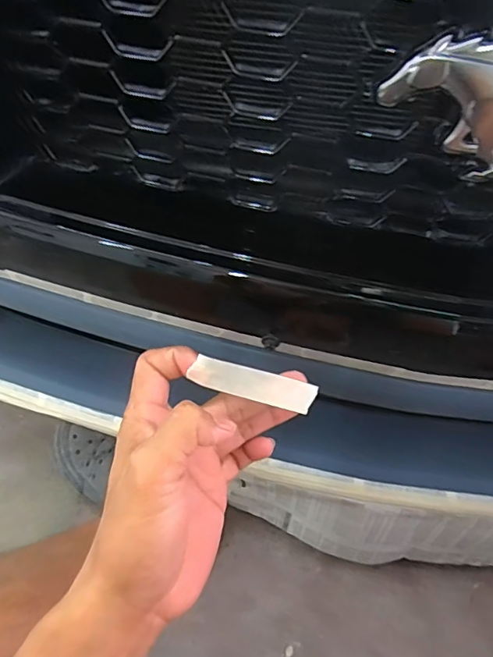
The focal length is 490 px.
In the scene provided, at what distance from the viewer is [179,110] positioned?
33.8 centimetres

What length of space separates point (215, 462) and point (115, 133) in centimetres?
25.3

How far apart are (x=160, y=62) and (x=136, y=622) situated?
0.32 metres

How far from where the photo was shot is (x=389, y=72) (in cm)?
27.8

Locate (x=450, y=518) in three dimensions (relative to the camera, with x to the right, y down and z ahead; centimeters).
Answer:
(22.7, 21.1, 55.1)

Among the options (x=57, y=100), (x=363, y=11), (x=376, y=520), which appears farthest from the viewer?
(x=376, y=520)

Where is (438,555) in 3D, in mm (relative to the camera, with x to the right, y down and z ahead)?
(243, 287, 625)

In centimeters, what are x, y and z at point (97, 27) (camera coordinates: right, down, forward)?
(-9.3, -18.8, 30.9)

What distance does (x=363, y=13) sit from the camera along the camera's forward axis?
26.3 cm

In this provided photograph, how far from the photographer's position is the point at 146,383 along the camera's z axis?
0.937ft

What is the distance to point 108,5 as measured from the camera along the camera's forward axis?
0.29m

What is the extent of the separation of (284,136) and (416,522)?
17.80 inches

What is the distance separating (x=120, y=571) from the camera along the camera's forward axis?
22.9 centimetres

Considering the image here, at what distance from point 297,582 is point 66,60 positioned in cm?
63.5

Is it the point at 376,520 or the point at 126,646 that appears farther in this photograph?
the point at 376,520

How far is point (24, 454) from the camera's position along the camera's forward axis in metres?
0.75

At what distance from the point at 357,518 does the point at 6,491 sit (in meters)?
0.50

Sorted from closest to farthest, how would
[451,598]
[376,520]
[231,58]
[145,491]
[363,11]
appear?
[145,491] < [363,11] < [231,58] < [376,520] < [451,598]

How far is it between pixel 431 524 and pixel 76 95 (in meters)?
0.55

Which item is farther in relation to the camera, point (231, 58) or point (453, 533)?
point (453, 533)

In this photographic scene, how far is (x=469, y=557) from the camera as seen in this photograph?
62.1 centimetres

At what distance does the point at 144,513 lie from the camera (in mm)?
229

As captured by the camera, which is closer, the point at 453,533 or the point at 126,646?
the point at 126,646
